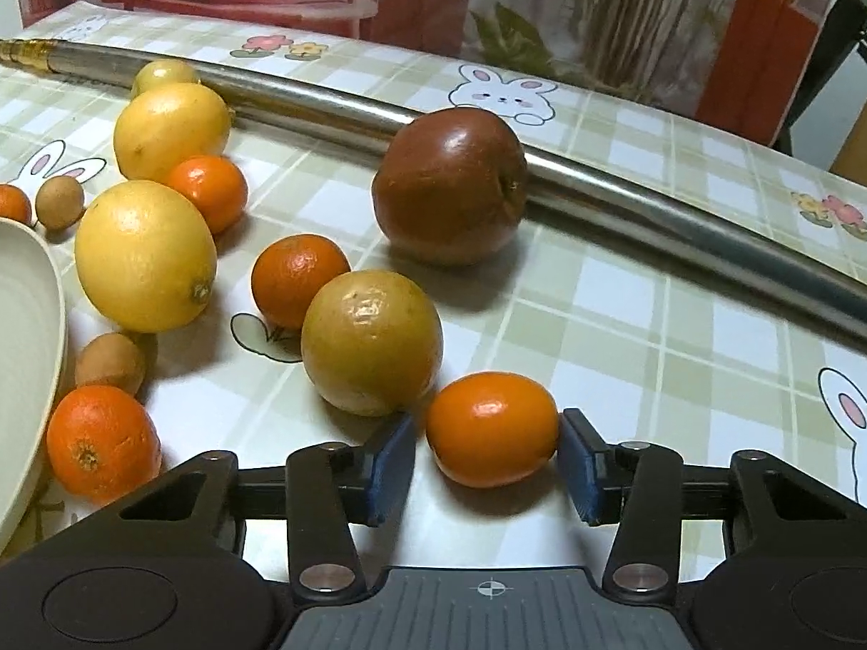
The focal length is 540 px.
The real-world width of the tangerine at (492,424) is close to 0.037 meters.
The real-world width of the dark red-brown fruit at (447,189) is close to 0.059 meters.
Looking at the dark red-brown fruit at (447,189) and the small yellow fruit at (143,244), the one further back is the dark red-brown fruit.
